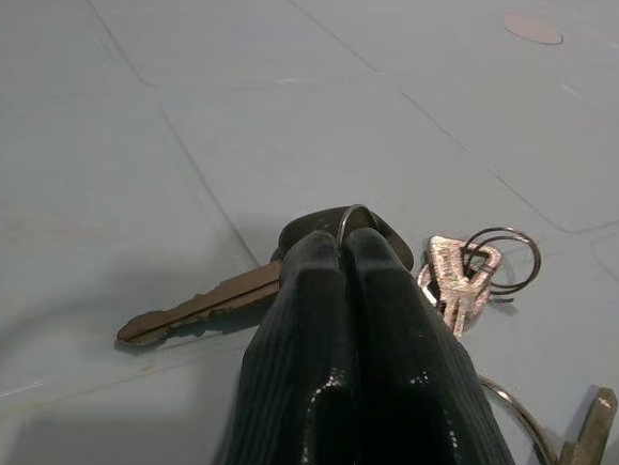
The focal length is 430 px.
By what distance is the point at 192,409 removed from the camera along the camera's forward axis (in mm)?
96

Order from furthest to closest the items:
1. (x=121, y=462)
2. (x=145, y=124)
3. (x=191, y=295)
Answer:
(x=145, y=124)
(x=191, y=295)
(x=121, y=462)

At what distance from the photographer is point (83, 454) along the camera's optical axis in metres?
0.087

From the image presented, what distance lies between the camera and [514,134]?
0.675 feet

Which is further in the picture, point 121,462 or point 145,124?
point 145,124

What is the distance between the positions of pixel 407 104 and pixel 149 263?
0.143 metres

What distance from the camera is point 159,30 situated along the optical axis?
205mm

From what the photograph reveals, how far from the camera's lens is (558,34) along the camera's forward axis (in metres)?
0.312

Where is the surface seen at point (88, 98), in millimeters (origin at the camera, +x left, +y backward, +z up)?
(84, -161, 51)

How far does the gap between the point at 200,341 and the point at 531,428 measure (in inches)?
3.33

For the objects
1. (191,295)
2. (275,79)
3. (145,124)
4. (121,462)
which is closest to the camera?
(121,462)

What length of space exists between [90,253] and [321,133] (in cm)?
9.8

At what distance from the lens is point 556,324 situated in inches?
5.20

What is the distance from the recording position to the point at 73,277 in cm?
11.2

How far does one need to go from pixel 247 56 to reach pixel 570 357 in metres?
0.178

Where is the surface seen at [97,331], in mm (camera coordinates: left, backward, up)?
(51, -104, -24)

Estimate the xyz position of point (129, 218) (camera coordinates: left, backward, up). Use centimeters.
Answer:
(5.4, -12.8, 0.4)

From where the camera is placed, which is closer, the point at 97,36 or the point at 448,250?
the point at 448,250

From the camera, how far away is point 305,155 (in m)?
0.163

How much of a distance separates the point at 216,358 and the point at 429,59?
20.8cm

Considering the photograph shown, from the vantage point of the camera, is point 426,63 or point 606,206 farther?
point 426,63

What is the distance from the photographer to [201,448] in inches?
3.61

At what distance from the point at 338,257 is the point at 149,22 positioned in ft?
0.583
